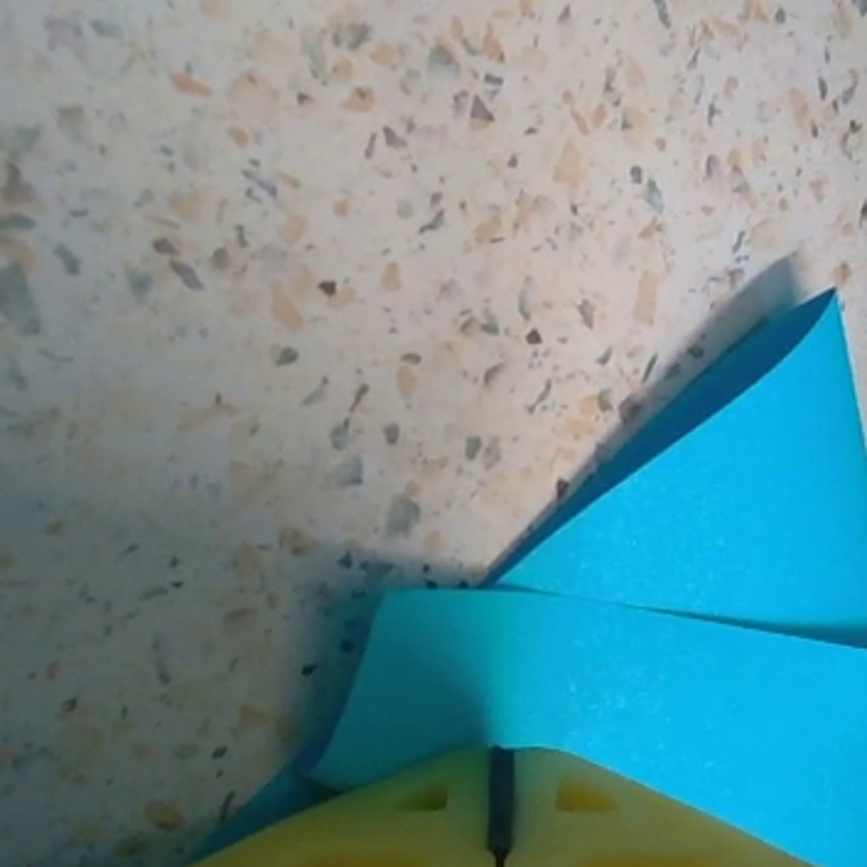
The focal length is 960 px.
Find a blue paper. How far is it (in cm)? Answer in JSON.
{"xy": [730, 512], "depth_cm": 10.8}
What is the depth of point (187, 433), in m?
0.069
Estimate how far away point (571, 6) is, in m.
0.085
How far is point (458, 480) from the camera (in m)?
0.086
